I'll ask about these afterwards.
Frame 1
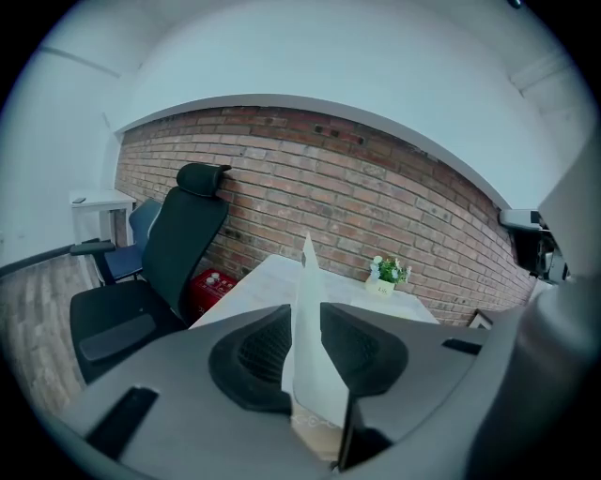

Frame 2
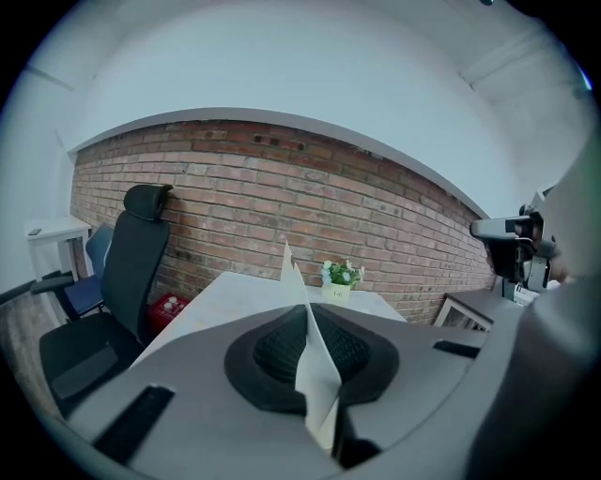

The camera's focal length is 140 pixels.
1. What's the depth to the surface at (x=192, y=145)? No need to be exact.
Close to 51 cm.
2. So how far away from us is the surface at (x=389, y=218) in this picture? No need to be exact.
Close to 65 cm.
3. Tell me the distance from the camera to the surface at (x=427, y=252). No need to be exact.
Somewhere near 70 cm.
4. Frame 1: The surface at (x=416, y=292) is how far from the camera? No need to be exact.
62 cm or so.
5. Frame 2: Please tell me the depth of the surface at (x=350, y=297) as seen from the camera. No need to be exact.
Around 62 cm.
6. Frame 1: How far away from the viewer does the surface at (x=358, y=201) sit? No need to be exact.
58 cm or so.
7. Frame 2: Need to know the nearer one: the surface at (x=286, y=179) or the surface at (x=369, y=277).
The surface at (x=286, y=179) sits closer.
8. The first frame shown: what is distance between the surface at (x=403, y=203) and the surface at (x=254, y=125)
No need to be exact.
It's about 80 cm.
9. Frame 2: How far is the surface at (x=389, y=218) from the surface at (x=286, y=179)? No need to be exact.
roughly 53 cm
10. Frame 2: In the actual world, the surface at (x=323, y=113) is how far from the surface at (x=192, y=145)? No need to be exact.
Around 61 cm.
